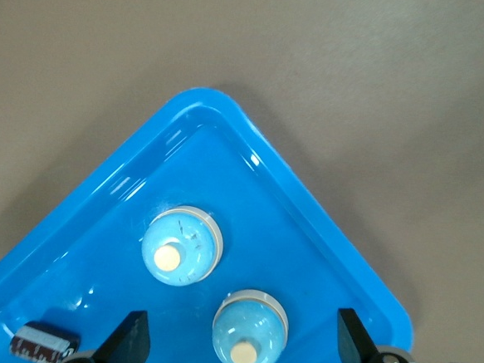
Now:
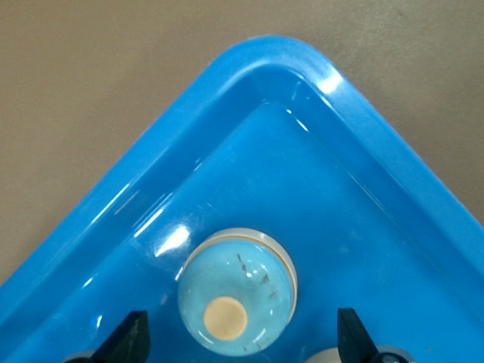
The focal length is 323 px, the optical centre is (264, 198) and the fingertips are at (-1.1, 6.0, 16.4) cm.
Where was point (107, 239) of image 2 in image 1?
[100, 206]
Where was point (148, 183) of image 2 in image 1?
[129, 172]
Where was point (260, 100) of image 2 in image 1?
[201, 124]
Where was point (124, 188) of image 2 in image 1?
[113, 174]
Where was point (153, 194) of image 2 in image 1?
[132, 178]
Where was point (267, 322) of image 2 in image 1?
[195, 263]
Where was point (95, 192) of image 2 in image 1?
[94, 175]
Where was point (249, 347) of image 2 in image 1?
[182, 279]
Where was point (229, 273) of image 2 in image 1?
[171, 232]
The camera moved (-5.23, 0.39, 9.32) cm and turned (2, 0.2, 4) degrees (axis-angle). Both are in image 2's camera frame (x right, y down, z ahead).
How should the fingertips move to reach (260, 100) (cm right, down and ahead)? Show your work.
Same point in image 1: (201, 124)
Lens distortion: small
With the camera's turn undone = (201, 124) rotated by (-2, -0.2, -4) degrees = (196, 140)
Disparity in x = 196 − 260 = -64 px
Pixels from centre = 196 − 264 = -68 px
Depth = (focal length × move right − pixels from centre × move ahead) ÷ disparity = (323 × (-5.23) − (-68) × 9.32) ÷ (-64) = (-1689.29 − (-633.76)) ÷ (-64) = -1055.53 ÷ (-64) = 16.5 cm
Right of the camera = (x − centre x) × depth ÷ focal length = (260 − 264) × 16.5 ÷ 323 = -0.2 cm
Down from the camera = (y − centre y) × depth ÷ focal length = (100 − 198) × 16.5 ÷ 323 = -5.0 cm
Offset = (right, down, depth) − fingertips = (-0.2, -5.0, 16.5) − (-1.1, 6.0, 16.4) = (0.9, -11.0, 0.1) cm
Would closing now pinch that exact spot? no
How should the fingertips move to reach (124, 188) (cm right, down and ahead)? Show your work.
Same point in image 1: (113, 174)
Lens distortion: small, but there's too little parallax to triangulate reliably
Estimated depth ≈ 15.4 cm
Right of the camera = (x − centre x) × depth ÷ focal length = (124 − 264) × 15.4 ÷ 323 = -6.7 cm
Down from the camera = (y − centre y) × depth ÷ focal length = (188 − 198) × 15.4 ÷ 323 = -0.5 cm
Offset = (right, down, depth) − fingertips = (-6.7, -0.5, 15.4) − (-1.1, 6.0, 16.4) = (-5.6, -6.5, -1.0) cm
Would closing now pinch that exact spot? no
